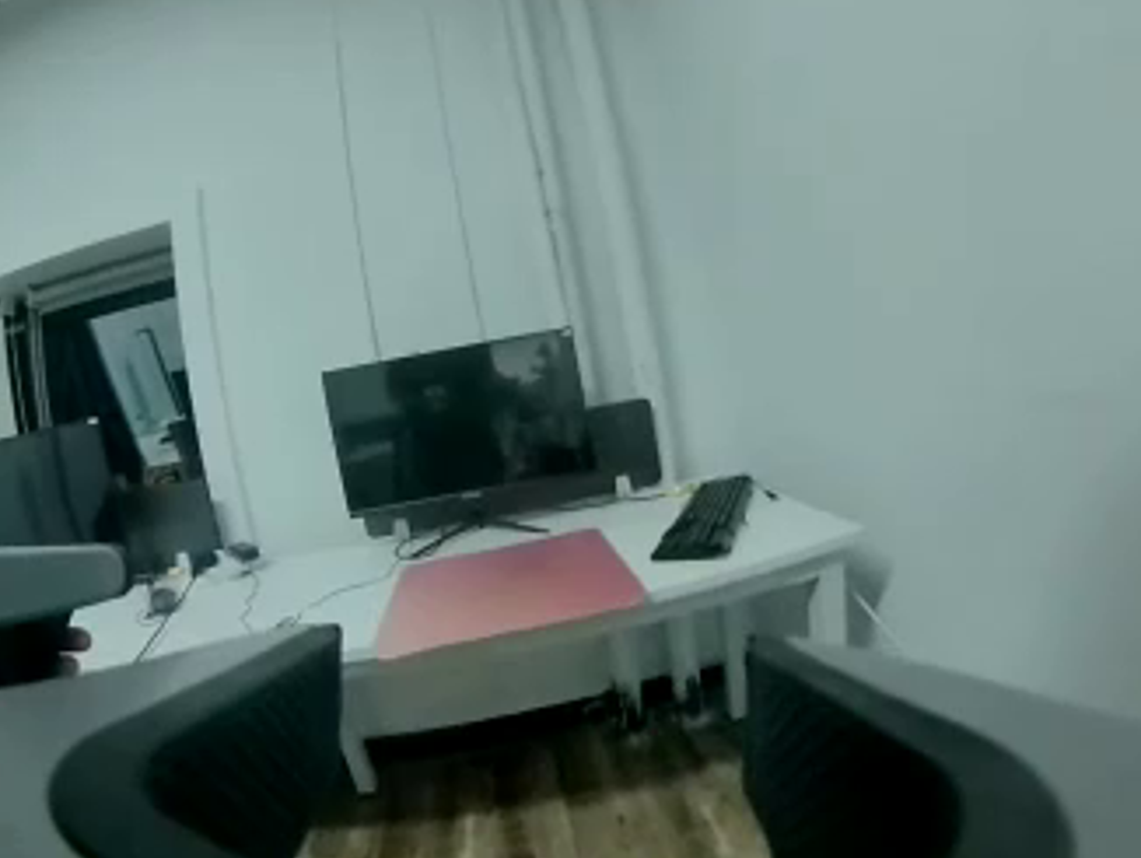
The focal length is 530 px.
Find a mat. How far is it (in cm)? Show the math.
Location: (512, 593)
Opposite edges: (385, 614), (625, 566)
Span in pixels = √((625 - 385)² + (614 - 566)²) = 245 px
Actual span ≈ 45.4 cm
Distance from the camera = focal length · actual span / span in pixels = 530 · 45.4 / 245 = 98.2 cm
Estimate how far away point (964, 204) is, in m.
0.67
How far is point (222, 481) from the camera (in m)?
1.42
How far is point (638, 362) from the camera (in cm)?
148.6
